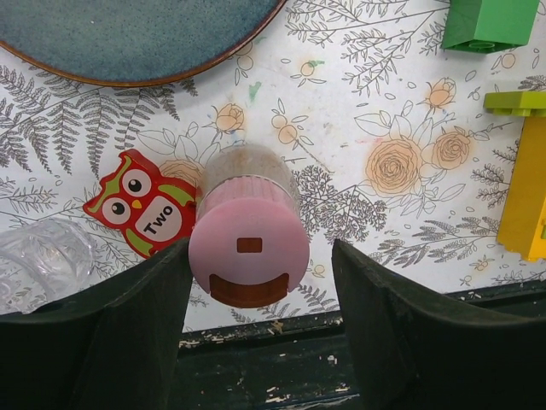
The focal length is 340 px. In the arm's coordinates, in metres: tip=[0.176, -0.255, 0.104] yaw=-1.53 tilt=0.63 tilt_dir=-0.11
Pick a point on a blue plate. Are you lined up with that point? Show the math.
Blue plate: pixel (99, 42)
Spot straight below the gripper: (263, 248)
Offset right in the image ~ -0.084 m
Offset up in the image ~ 0.097 m
Image right, in the arm's axes = (cos(yaw), sin(yaw)) = (cos(-1.53), sin(-1.53)) = (0.041, -0.999)
Image up, in the arm's axes = (-sin(yaw), cos(yaw)) = (0.999, 0.041)
Move = offset right * image right + offset up * image up = -0.084 * (0.041, -0.999) + 0.097 * (0.999, 0.041) = (0.093, 0.088) m
New position = tip + move = (0.176, -0.255) + (0.093, 0.088) = (0.269, -0.167) m
Distance to move = sqrt(0.093**2 + 0.088**2) = 0.128 m
Lined up (within 0.02 m)? 0.128 >= 0.02, so no
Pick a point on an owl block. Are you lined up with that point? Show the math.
Owl block: pixel (150, 207)
Spot straight below the gripper: (263, 248)
Offset right in the image ~ -0.065 m
Offset up in the image ~ 0.003 m
Image right, in the arm's axes = (cos(yaw), sin(yaw)) = (cos(-1.53), sin(-1.53)) = (0.041, -0.999)
Image up, in the arm's axes = (-sin(yaw), cos(yaw)) = (0.999, 0.041)
Move = offset right * image right + offset up * image up = -0.065 * (0.041, -0.999) + 0.003 * (0.999, 0.041) = (0.000, 0.065) m
New position = tip + move = (0.176, -0.255) + (0.000, 0.065) = (0.176, -0.190) m
Distance to move = sqrt(0.000**2 + 0.065**2) = 0.065 m
Lined up (within 0.02 m)? 0.065 >= 0.02, so no
